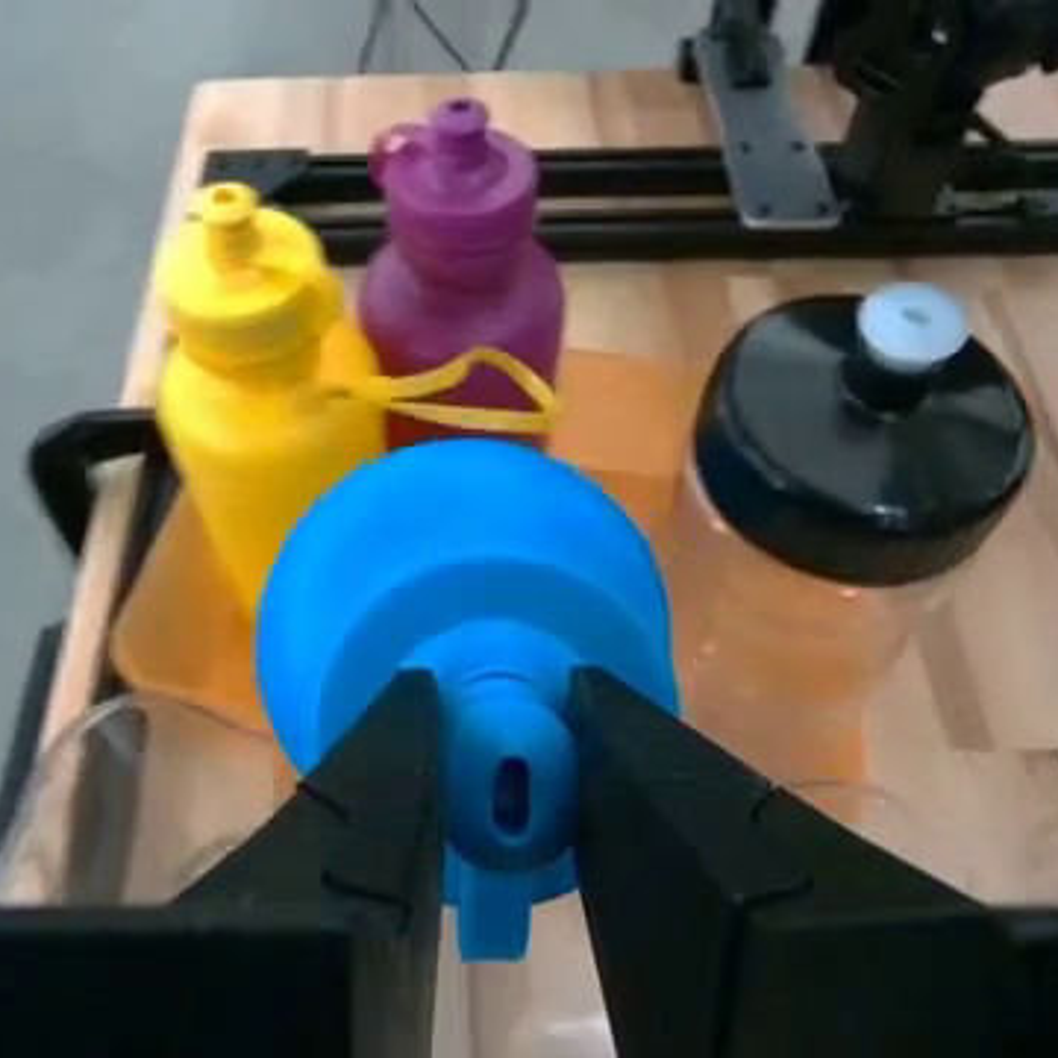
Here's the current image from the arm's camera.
- farther item, the blue bottle at <462, 571> vs the cap at <862, 474>: the cap
- width of the cap at <862, 474> in scene: 0.063 m
